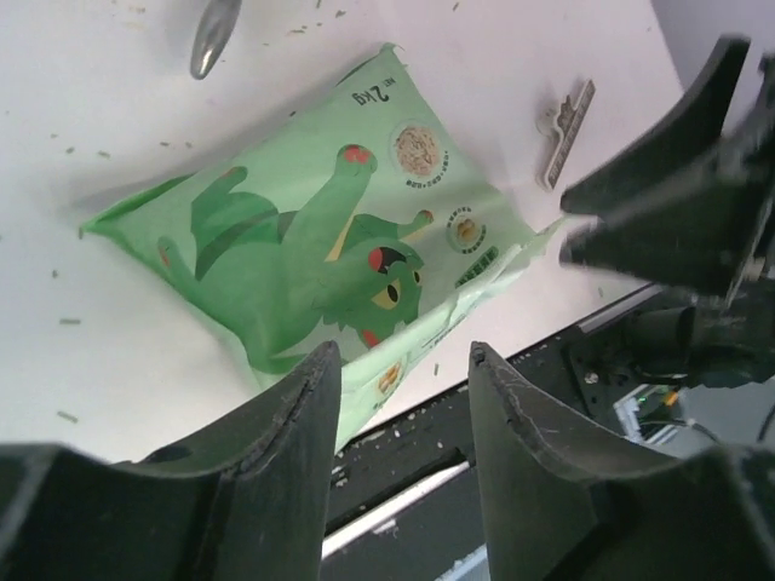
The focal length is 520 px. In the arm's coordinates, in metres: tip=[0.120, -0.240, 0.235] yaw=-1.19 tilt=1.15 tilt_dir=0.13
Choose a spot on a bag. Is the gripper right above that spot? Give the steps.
Bag: at (344, 236)
Going straight down, the gripper lands at: (236, 379)
Gap right in the picture ≈ 0.060 m
Gap up in the picture ≈ 0.099 m
Picture right, in the arm's axes = (cos(yaw), sin(yaw)) = (cos(-1.19), sin(-1.19)) = (0.372, -0.928)
Picture up, in the arm's axes = (-sin(yaw), cos(yaw)) = (0.928, 0.372)
Move = gap right × picture right + gap up × picture up = 0.060 × (0.372, -0.928) + 0.099 × (0.928, 0.372) = (0.114, -0.019) m
New position = tip + move = (0.120, -0.240) + (0.114, -0.019) = (0.234, -0.259) m
Length of the move = √(0.114² + (-0.019)²) = 0.116 m
Lined up (within 0.02 m)? 0.116 ≥ 0.02, so no
